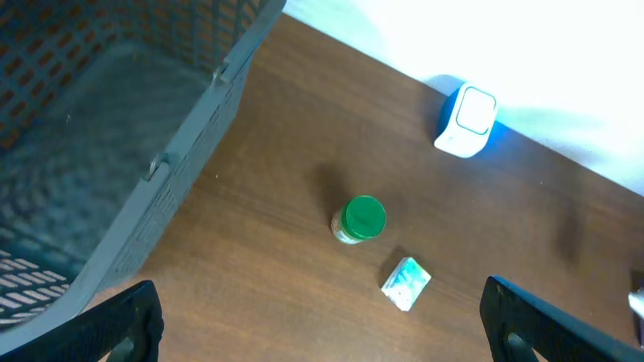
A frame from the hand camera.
grip width for the jar: 6.3 cm
the jar estimated length: 9.3 cm
